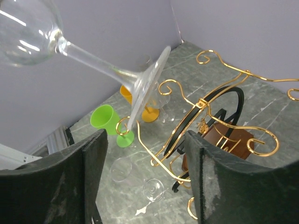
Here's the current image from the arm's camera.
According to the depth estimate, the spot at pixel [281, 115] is 549 millimeters from the camera.
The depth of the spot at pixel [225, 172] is 71 millimeters.
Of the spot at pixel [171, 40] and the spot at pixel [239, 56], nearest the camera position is the spot at pixel [239, 56].
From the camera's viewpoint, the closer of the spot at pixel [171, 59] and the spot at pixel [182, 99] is the spot at pixel [182, 99].
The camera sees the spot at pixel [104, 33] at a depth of 723 millimeters.
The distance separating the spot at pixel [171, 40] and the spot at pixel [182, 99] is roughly 367 millimeters.
